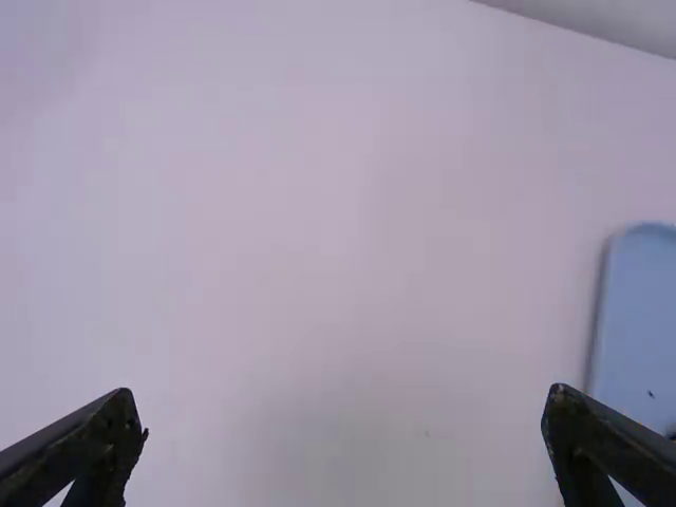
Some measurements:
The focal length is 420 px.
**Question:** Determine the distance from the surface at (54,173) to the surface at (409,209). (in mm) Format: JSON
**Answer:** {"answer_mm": 238}

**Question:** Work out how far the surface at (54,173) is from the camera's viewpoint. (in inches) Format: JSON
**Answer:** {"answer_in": 10.7}

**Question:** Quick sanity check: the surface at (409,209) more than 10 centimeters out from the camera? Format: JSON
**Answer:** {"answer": true}

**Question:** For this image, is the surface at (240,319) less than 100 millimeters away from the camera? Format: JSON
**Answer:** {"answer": false}

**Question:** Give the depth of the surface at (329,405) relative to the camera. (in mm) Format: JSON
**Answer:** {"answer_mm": 240}

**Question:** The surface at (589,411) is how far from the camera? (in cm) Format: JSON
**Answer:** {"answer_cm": 7.7}

